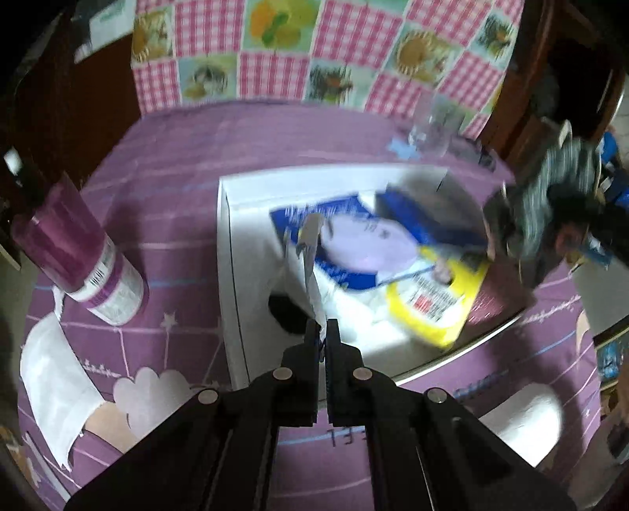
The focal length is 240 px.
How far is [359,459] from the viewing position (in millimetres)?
125

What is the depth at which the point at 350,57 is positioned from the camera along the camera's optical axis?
0.296m

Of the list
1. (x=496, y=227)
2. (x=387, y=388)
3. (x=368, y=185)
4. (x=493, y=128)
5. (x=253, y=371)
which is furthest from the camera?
(x=493, y=128)

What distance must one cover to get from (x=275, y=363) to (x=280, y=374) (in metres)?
0.088

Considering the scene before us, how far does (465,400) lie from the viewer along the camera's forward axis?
5.93 inches

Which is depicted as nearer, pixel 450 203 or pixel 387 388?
pixel 387 388

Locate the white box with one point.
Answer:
(228, 275)

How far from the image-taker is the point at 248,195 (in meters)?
0.218

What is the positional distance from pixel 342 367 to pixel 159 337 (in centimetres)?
15.4

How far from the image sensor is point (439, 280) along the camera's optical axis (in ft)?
0.560

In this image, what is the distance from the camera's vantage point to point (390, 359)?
0.167m

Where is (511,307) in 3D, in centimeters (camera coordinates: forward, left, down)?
(17.1, -17.9, 4.0)

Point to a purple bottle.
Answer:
(79, 252)

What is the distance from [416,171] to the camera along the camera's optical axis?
0.252 m

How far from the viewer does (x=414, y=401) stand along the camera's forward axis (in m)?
0.066

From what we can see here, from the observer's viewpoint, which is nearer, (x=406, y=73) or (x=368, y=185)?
(x=368, y=185)

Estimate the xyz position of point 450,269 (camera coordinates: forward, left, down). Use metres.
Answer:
(0.174, -0.105, 0.004)

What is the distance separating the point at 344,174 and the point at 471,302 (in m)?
0.169

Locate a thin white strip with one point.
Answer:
(309, 252)

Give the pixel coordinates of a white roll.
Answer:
(523, 417)

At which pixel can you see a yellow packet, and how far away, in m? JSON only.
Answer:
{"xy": [436, 307], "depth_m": 0.160}

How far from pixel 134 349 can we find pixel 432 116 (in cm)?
46.2

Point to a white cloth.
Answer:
(55, 385)
